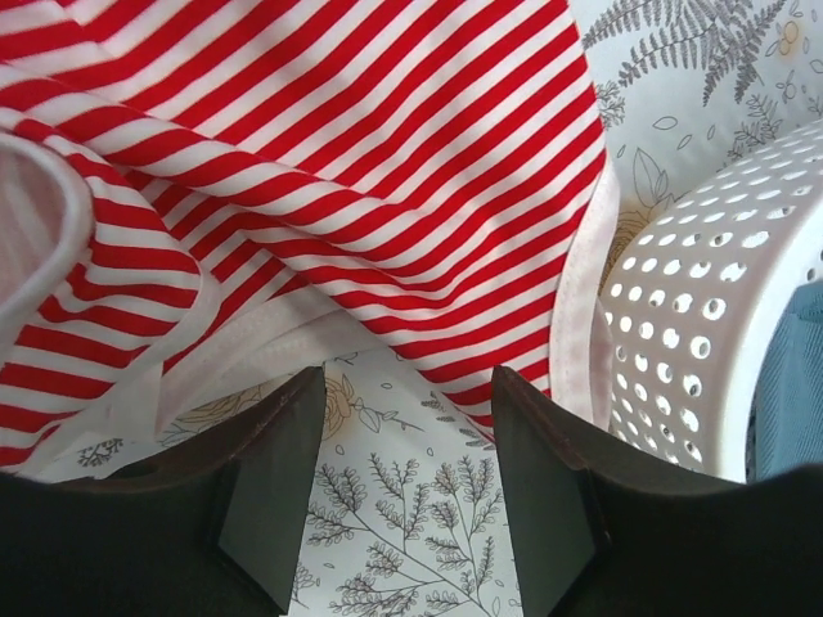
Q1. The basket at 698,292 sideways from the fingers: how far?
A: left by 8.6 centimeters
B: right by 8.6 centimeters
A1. B

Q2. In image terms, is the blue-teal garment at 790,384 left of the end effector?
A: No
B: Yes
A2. A

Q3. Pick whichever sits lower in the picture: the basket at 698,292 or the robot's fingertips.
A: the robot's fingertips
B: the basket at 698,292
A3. A

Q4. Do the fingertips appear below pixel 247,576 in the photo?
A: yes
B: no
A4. B

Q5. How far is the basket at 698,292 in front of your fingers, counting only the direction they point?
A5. 1.9 centimeters

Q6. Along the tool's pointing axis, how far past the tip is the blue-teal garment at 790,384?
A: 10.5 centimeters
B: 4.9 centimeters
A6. B

